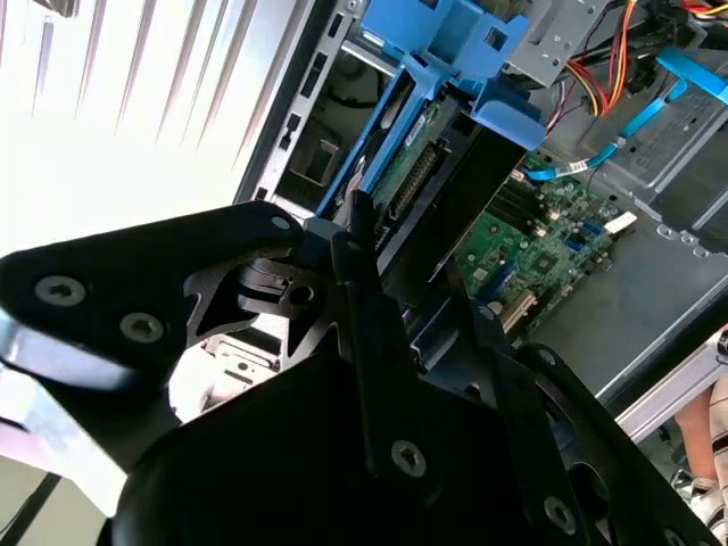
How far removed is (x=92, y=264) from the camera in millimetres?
75

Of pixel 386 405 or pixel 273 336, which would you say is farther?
pixel 273 336

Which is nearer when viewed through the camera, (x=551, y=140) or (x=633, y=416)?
(x=551, y=140)

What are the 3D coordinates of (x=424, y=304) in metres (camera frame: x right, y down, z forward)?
(0.020, 0.011, 0.144)

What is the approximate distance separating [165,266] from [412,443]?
5.3 centimetres

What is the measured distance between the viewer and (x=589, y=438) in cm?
10.1

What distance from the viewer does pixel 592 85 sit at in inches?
13.40

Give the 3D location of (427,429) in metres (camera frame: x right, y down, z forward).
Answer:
(0.011, 0.026, 0.074)

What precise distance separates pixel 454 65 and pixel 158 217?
372 mm

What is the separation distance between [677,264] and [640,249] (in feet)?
0.162

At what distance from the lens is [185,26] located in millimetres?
401

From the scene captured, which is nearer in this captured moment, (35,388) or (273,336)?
(35,388)

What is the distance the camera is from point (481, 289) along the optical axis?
0.508 meters

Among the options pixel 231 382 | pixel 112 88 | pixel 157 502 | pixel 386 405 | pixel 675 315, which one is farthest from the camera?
pixel 231 382

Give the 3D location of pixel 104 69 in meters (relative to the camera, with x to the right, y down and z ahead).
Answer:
(-0.244, -0.190, 0.420)

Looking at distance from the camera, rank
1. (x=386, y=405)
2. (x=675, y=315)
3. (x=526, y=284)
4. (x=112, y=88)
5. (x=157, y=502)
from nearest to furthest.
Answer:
(x=157, y=502)
(x=386, y=405)
(x=675, y=315)
(x=112, y=88)
(x=526, y=284)

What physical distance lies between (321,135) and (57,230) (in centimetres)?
38.8

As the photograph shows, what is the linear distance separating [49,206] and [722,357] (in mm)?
810

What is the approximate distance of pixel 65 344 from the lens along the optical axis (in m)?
0.062

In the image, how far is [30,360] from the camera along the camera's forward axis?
0.064 metres

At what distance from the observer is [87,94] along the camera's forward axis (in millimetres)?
432

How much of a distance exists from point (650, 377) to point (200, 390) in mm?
535

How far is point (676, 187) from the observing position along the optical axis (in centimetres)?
43.3
